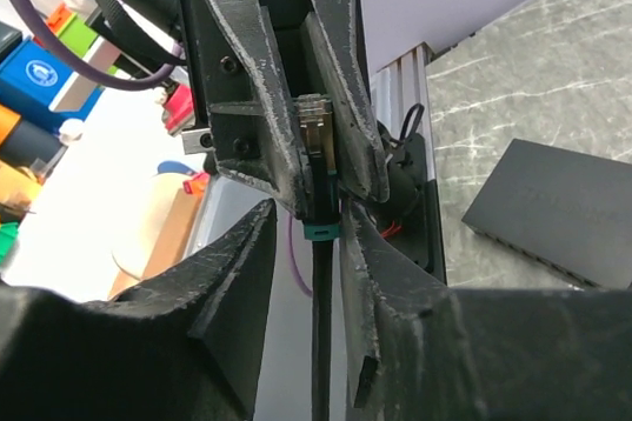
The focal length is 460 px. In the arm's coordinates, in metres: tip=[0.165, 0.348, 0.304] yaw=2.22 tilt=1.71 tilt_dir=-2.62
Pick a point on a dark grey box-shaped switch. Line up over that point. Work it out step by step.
Dark grey box-shaped switch: at (600, 219)
Where the gripper would land: (306, 208)
Gap right in the picture ~ 0.051 m
Gap up in the picture ~ 0.138 m (measured parallel to the ground, though from here the point appears below the landing spot)
Picture right, in the arm's axes = (cos(yaw), sin(yaw)) = (cos(2.22), sin(2.22)) = (-0.605, 0.797)
Picture up, in the arm's axes = (-sin(yaw), cos(yaw)) = (-0.797, -0.605)
Move = gap right * picture right + gap up * picture up = 0.051 * (-0.605, 0.797) + 0.138 * (-0.797, -0.605) = (-0.141, -0.043) m
New position = tip + move = (0.165, 0.348) + (-0.141, -0.043) = (0.024, 0.305) m
Distance to move = sqrt((-0.141)**2 + (-0.043)**2) = 0.147 m
Lined up before the move (within 0.02 m)? 0.147 >= 0.02, so no
